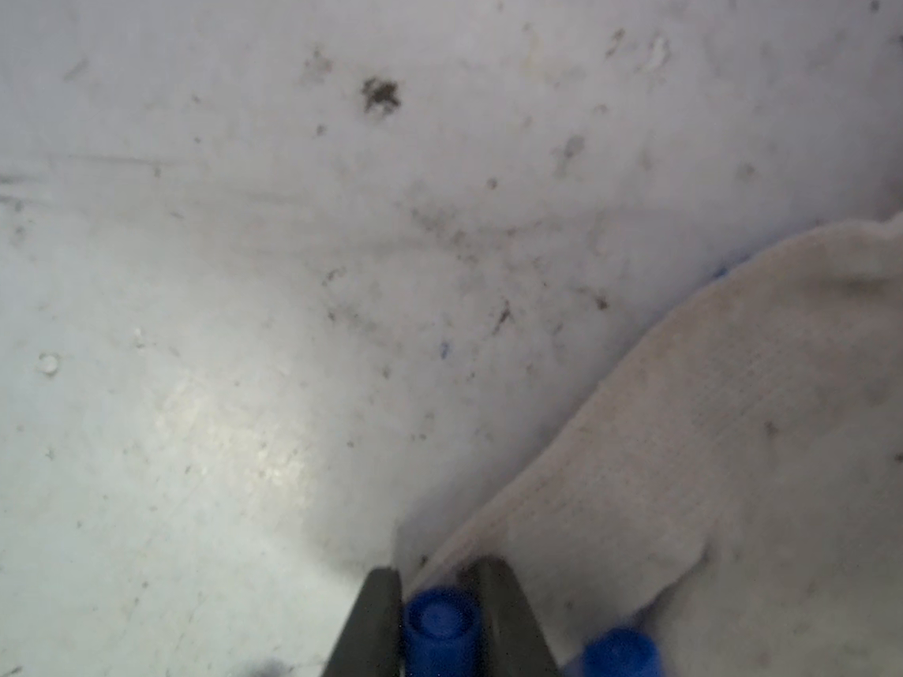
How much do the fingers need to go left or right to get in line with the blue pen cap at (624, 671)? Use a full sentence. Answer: Laterally, the blue pen cap at (624, 671) lies away from the gripper tips by 1.3 in to the right.
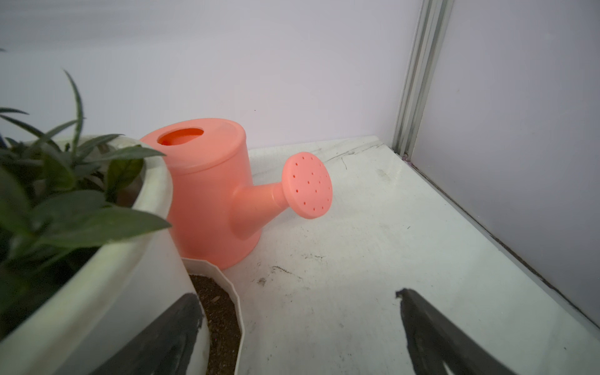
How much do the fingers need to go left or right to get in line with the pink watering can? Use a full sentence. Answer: Laterally, the pink watering can lies away from the gripper tips by 2.6 in to the left.
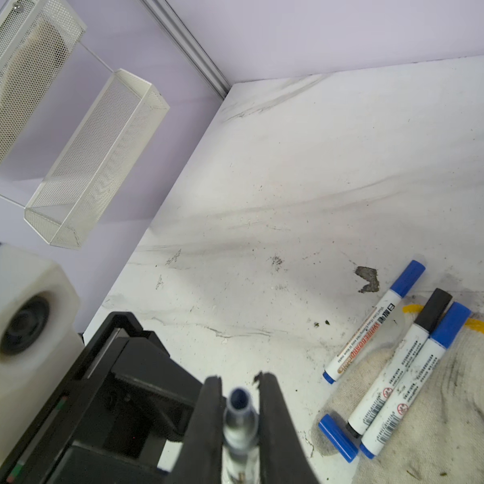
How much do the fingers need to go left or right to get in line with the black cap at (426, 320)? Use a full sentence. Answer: Laterally, the black cap at (426, 320) lies away from the gripper tips by 6.3 in to the right.
